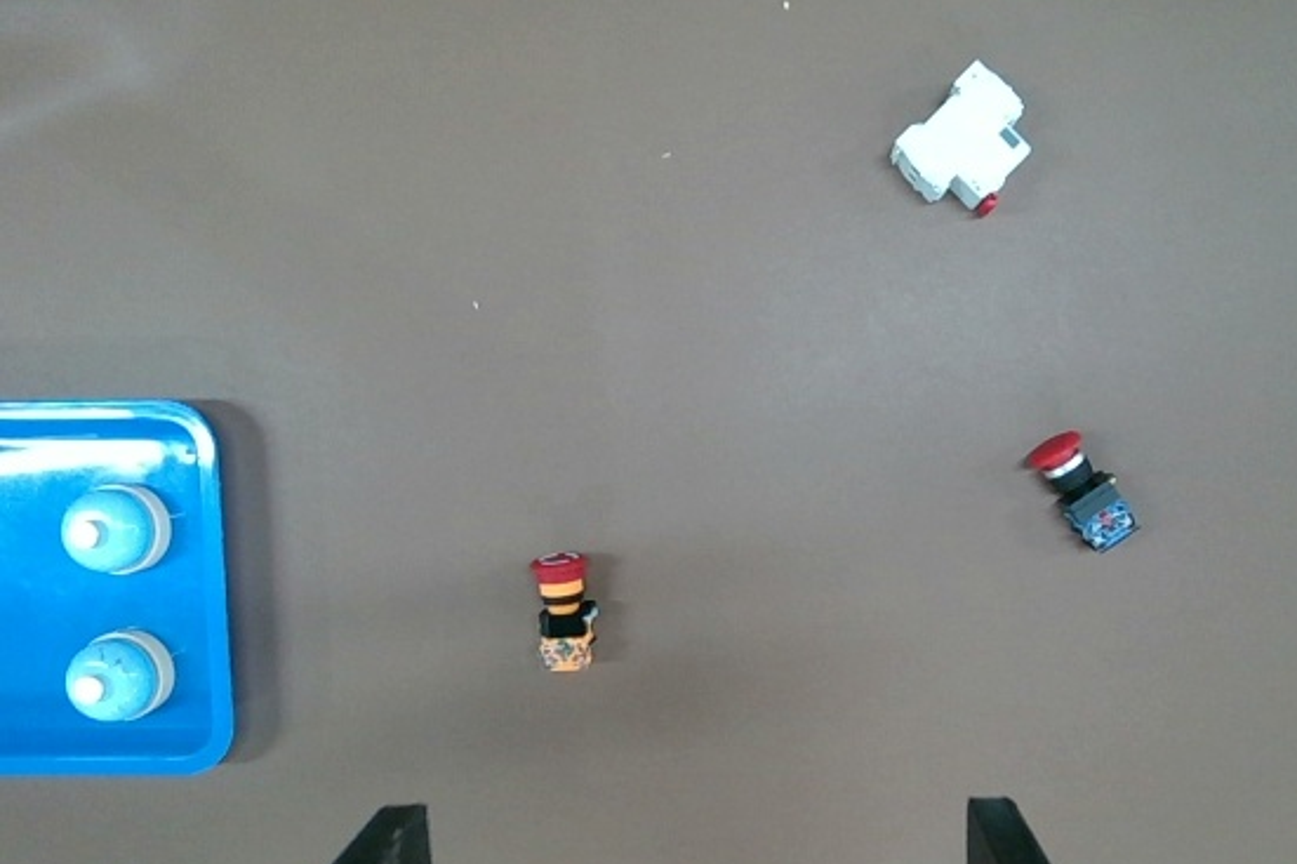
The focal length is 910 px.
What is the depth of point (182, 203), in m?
0.636
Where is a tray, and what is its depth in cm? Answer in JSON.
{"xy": [198, 577], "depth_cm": 65.6}
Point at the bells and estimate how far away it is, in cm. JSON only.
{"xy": [114, 528], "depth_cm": 61.7}
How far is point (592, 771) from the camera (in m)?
0.659
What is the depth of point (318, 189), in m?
0.632
